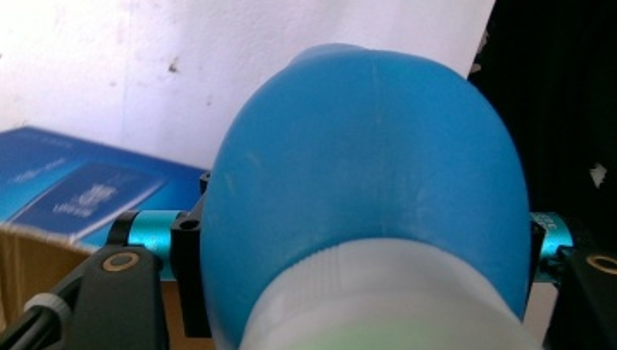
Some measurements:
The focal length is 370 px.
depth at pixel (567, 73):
376 millimetres
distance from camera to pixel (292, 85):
88 millimetres
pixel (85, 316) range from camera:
64 millimetres
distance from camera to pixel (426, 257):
68 millimetres
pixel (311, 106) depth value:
83 millimetres
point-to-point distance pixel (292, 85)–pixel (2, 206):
224 millimetres
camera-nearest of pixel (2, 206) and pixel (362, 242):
pixel (362, 242)
